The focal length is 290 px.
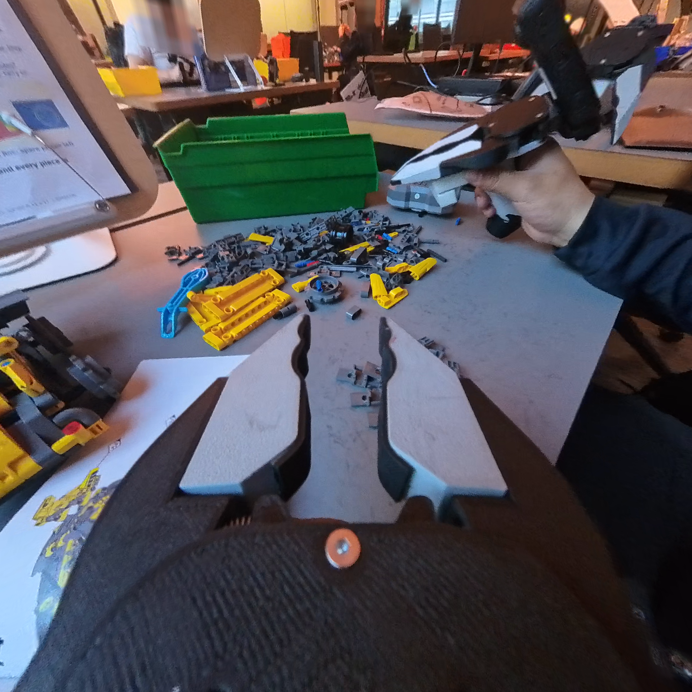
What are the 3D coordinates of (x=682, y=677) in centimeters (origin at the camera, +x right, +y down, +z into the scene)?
(17.5, 17.2, 15.1)

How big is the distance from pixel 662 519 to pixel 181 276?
0.49 metres

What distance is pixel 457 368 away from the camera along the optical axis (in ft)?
0.73

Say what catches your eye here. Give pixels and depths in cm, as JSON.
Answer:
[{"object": "sign stand", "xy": [56, 150], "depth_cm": 28.6}, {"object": "green bin", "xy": [270, 180], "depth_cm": 41.3}, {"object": "booklet", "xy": [168, 393], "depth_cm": 21.9}, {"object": "grey table", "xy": [505, 337], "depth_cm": 25.7}, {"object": "yellow model vehicle", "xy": [33, 412], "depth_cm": 16.5}]

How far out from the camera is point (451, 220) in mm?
433

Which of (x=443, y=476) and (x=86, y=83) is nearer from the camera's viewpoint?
(x=443, y=476)

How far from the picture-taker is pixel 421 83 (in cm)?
88.1

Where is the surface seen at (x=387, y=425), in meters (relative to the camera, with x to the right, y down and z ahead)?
(0.011, 0.021, 0.077)

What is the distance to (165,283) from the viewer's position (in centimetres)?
32.8

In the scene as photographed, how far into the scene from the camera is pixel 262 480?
0.07m

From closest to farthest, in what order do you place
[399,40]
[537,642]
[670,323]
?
[537,642] → [670,323] → [399,40]

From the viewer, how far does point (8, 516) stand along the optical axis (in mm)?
161

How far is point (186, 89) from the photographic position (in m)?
1.67

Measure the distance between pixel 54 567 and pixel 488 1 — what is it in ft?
4.73

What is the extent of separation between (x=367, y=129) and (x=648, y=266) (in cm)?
53.8

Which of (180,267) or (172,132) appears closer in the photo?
(180,267)

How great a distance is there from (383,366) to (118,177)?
38.5cm

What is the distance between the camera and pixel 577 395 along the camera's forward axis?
212mm
